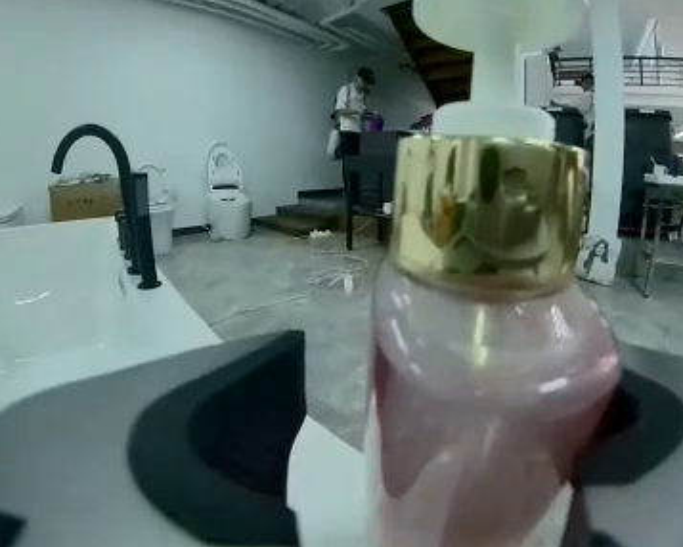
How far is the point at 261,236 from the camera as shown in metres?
3.063

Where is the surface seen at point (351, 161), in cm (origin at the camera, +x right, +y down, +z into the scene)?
(5.4, -92.5, 231.0)

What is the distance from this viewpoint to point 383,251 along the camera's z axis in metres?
2.516

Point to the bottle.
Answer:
(488, 435)

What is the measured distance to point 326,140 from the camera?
3945 millimetres

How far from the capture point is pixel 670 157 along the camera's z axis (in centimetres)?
109.9

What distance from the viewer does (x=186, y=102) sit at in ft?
8.521

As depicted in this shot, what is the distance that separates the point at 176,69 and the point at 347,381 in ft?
10.475

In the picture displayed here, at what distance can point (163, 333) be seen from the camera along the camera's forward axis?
387mm

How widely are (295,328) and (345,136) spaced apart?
246.7cm

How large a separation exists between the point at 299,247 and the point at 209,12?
2.739m

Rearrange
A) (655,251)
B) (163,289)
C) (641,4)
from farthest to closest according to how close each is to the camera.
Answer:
(641,4), (655,251), (163,289)

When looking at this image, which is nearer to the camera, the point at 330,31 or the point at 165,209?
the point at 165,209

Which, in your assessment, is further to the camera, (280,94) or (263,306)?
(280,94)

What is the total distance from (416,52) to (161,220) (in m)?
3.368

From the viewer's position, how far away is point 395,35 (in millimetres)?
2955

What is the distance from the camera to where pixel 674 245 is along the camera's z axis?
1257mm

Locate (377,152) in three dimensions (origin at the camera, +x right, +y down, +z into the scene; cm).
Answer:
(33.2, -120.7, 270.8)
